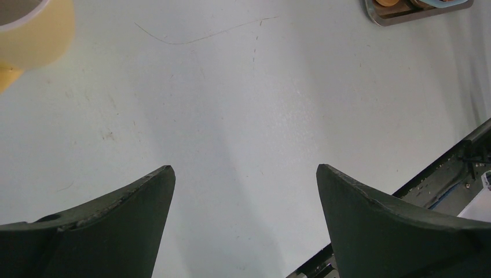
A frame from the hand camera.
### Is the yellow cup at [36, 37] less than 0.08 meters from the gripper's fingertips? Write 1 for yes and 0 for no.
0

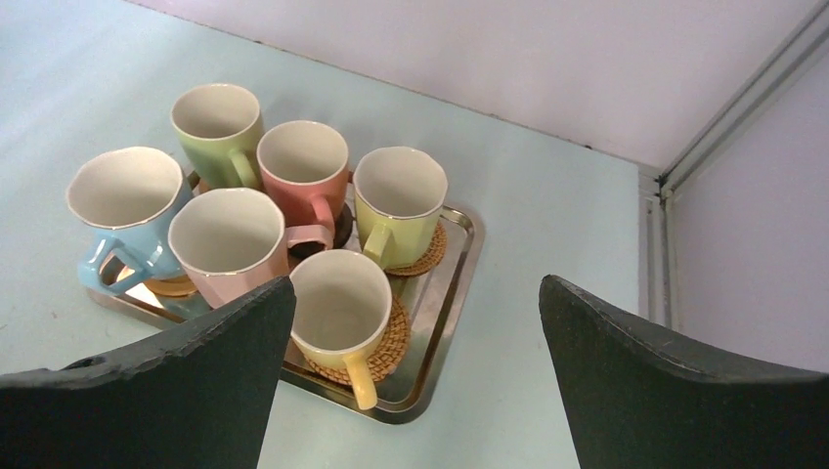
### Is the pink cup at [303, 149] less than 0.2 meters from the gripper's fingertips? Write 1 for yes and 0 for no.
0

